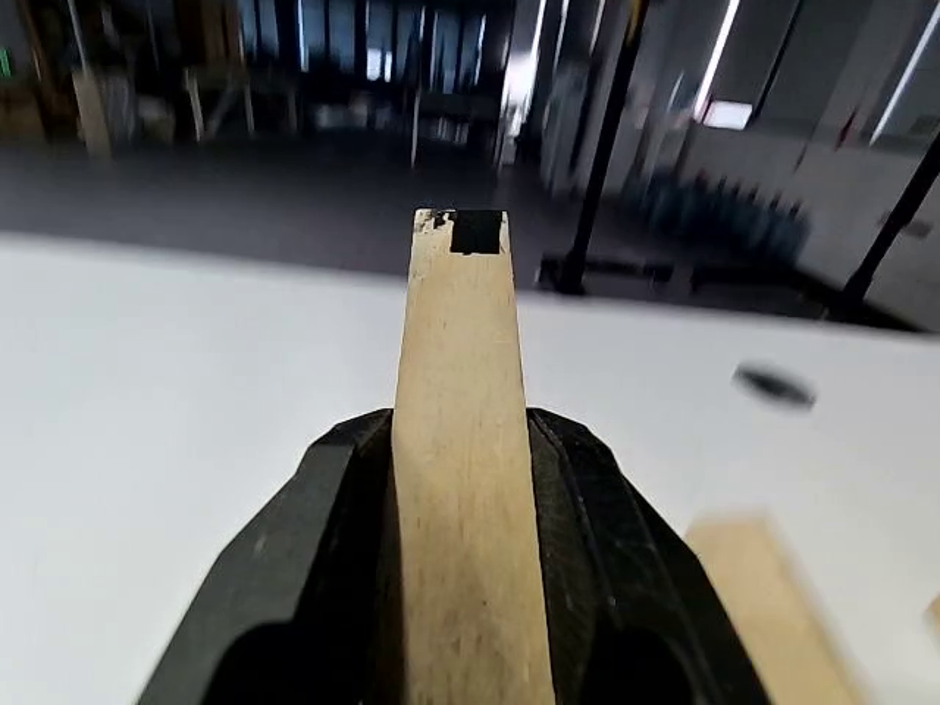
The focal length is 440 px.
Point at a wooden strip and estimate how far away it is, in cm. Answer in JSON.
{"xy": [472, 573], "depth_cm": 7.0}
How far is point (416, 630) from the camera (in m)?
0.067
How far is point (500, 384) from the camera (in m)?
0.093
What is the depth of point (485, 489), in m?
0.078
